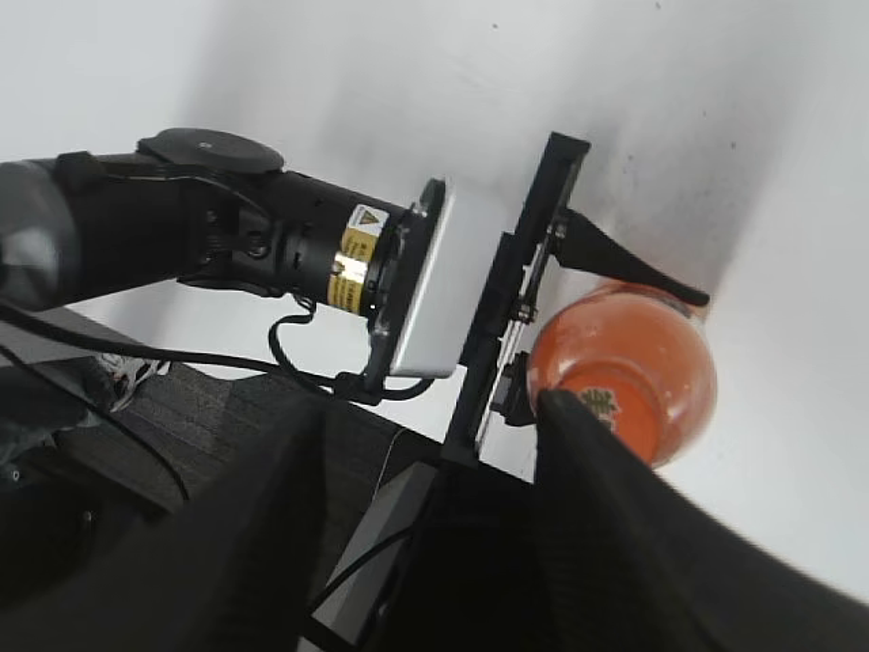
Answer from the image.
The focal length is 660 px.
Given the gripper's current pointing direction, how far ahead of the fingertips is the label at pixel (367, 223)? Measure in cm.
19.5 cm

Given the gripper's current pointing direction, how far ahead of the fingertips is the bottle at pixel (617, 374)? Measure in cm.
5.3 cm

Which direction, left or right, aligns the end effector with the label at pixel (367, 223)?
left

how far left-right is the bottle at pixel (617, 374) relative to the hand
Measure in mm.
right by 50 mm

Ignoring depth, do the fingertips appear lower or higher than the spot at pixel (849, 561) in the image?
higher

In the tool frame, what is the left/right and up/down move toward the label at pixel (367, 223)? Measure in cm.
left by 2.6 cm and down by 2.1 cm

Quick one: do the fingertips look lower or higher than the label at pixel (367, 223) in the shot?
lower

